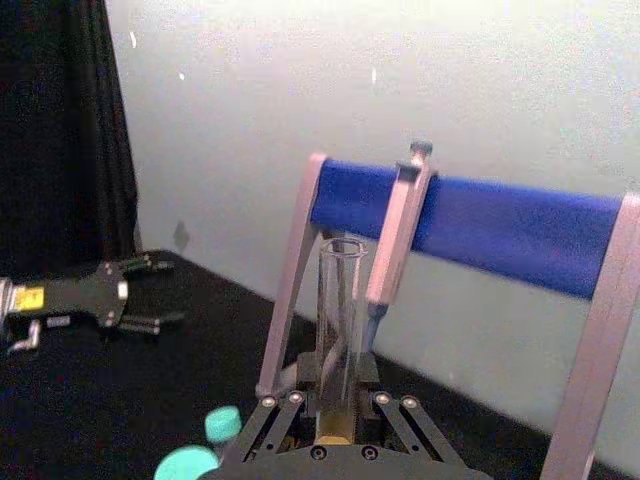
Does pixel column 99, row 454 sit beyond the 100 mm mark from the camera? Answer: Yes
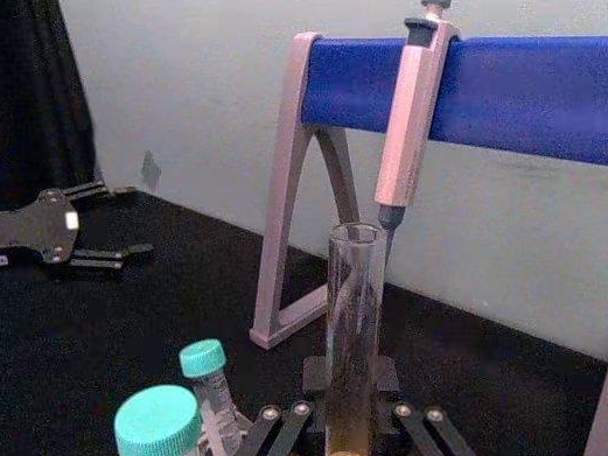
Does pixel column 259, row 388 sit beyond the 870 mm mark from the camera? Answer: No
